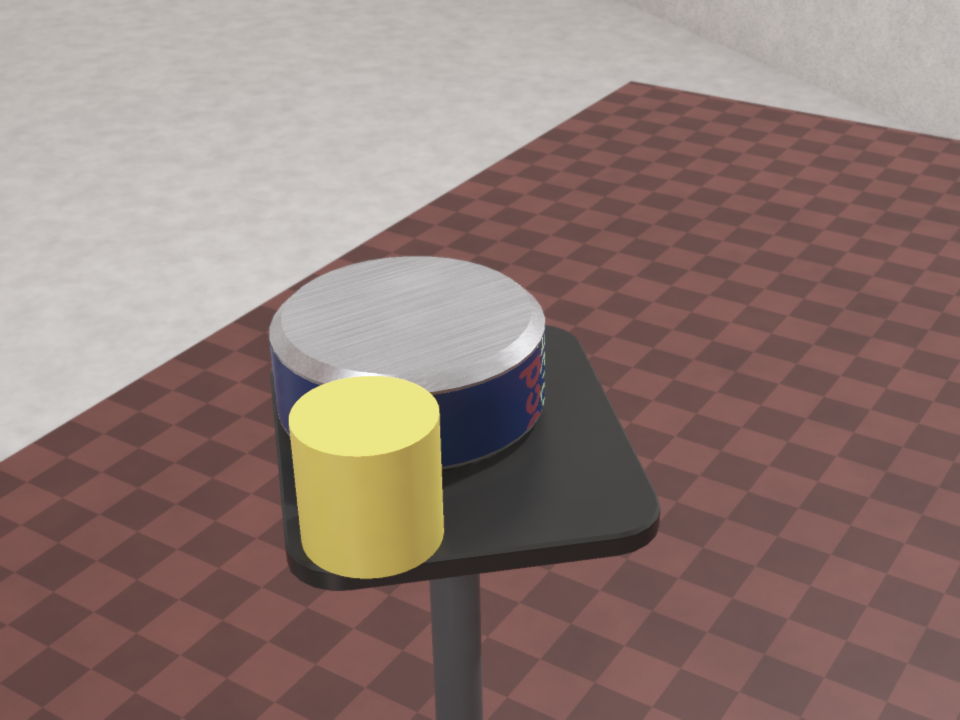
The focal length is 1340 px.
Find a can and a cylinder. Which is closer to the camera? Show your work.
Can: pixel (421, 343), depth ≈ 39.6 cm
Cylinder: pixel (368, 475), depth ≈ 34.1 cm
Depths: 34.1 < 39.6
Closer to the camera: cylinder
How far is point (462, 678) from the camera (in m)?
0.461
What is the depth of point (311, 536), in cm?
35.9
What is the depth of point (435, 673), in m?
0.466
